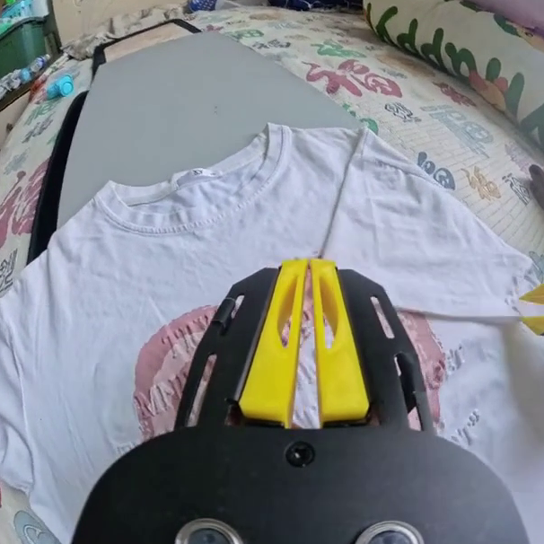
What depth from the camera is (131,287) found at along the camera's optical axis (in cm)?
32.0

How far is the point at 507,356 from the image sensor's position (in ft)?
0.815

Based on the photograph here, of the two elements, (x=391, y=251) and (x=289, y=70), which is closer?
(x=391, y=251)

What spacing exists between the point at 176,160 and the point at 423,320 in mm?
485

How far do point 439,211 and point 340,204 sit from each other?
0.174 metres

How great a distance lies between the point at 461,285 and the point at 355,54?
0.992m

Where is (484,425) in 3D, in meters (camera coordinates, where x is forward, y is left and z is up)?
(0.217, -0.264, -0.209)

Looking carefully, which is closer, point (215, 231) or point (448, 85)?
point (215, 231)

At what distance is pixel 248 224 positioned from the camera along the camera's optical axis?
0.353 metres

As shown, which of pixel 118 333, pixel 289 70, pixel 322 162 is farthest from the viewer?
pixel 289 70

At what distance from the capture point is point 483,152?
46.4 centimetres

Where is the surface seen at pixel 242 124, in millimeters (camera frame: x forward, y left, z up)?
(476, 69, 306)

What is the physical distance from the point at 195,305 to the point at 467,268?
39.1 centimetres

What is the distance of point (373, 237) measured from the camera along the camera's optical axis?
1.101 feet

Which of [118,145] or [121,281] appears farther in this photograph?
[118,145]

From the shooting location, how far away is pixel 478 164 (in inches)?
17.27

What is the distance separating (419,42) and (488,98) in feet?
1.395

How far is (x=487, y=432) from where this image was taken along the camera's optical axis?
212 mm

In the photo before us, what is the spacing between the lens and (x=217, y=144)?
44.6 centimetres

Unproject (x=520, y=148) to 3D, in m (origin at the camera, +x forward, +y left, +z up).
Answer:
(0.490, -0.788, 0.394)

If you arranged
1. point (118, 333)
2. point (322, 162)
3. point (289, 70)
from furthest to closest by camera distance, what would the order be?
1. point (289, 70)
2. point (322, 162)
3. point (118, 333)

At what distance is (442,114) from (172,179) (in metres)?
0.739

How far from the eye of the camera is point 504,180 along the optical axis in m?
0.418
